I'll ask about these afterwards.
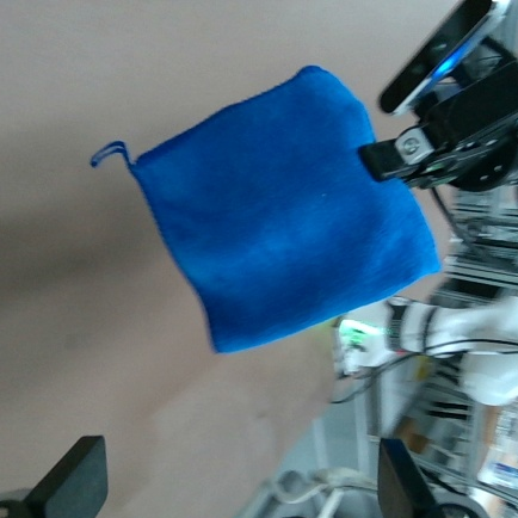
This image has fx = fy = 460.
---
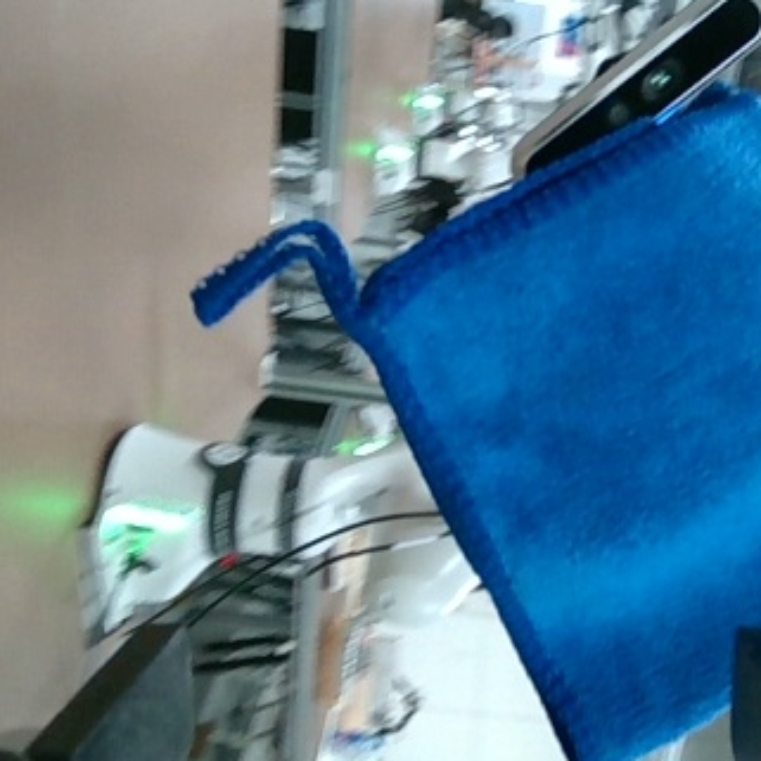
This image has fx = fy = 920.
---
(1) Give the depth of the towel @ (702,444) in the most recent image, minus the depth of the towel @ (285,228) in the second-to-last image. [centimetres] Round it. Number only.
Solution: -15
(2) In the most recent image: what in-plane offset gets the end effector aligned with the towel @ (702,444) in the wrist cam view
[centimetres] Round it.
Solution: right: 5 and up: 4
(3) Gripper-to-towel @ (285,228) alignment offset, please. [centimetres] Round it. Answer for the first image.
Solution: right: 2 and up: 9
